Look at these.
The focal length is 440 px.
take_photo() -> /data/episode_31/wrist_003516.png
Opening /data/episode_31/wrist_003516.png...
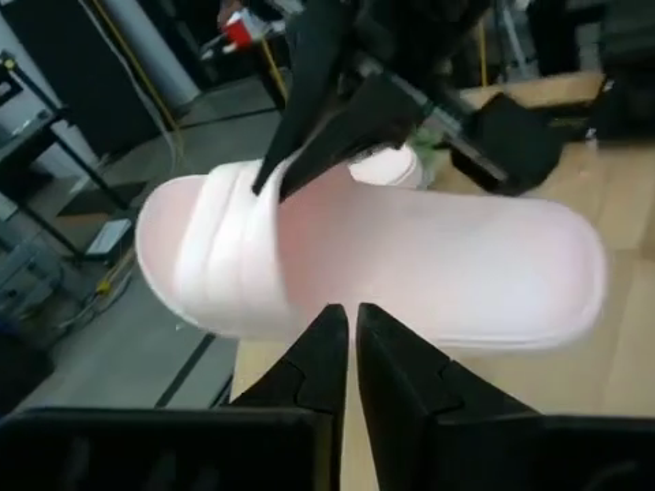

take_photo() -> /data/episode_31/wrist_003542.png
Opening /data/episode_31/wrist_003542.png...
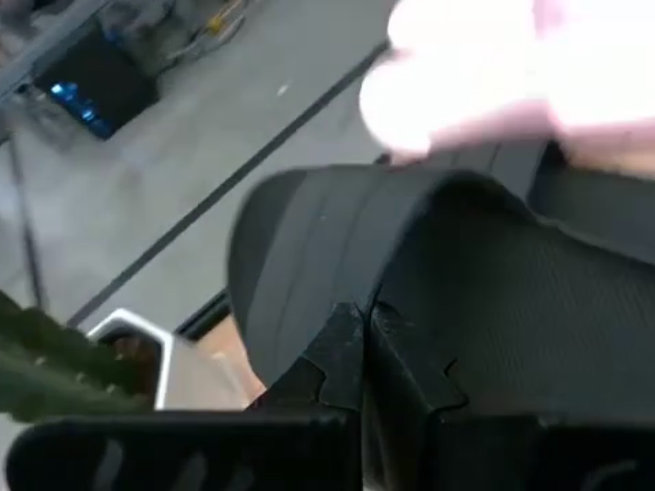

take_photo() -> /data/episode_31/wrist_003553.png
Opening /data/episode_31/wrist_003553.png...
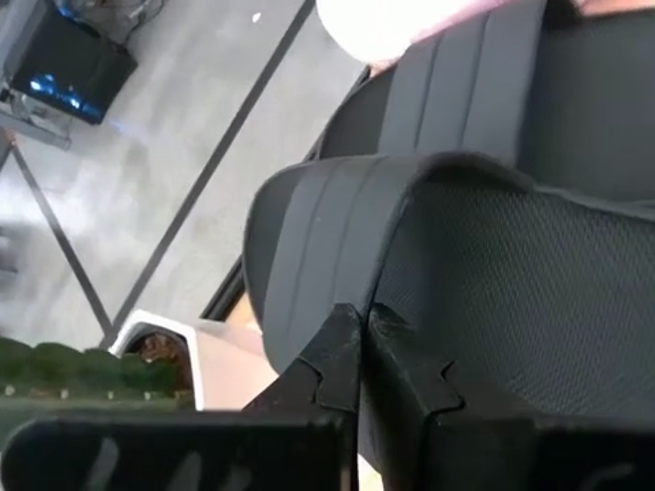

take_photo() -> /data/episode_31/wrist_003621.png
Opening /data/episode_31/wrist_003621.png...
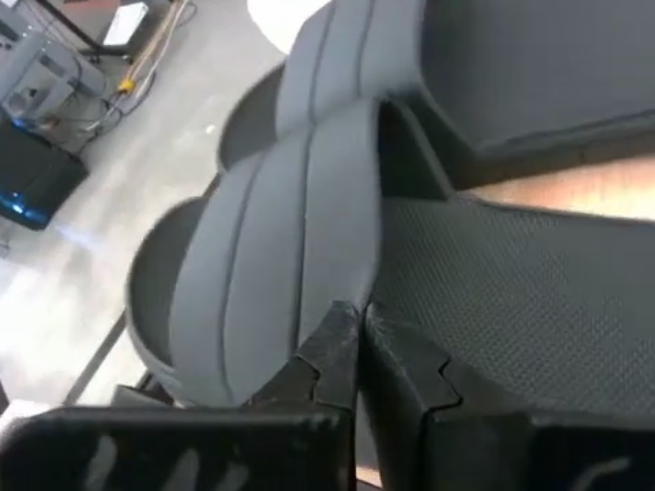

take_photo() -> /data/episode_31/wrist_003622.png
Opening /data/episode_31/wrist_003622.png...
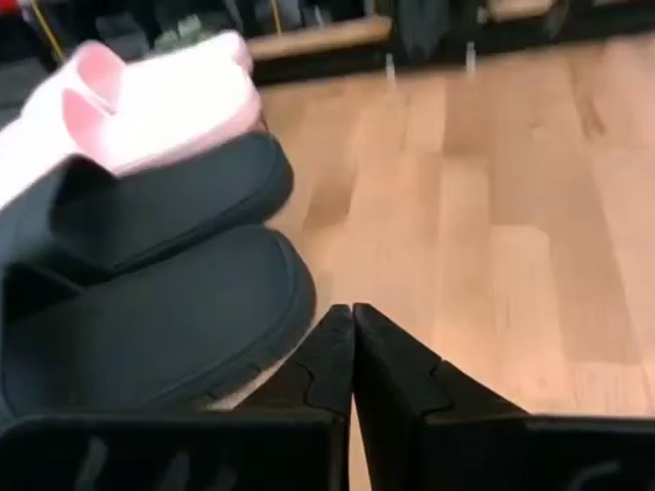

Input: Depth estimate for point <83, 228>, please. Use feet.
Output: 0.8
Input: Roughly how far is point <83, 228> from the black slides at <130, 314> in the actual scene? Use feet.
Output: 0.3
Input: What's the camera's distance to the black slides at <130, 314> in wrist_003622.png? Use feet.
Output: 0.7
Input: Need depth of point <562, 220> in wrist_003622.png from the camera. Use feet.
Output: 1.3
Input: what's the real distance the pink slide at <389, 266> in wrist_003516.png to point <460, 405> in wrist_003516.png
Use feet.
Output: 0.5
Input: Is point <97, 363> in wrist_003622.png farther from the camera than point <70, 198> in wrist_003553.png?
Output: no
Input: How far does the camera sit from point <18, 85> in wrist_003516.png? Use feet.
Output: 8.3
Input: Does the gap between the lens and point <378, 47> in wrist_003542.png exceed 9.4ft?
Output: no
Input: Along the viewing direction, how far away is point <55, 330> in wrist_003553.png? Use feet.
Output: 7.4
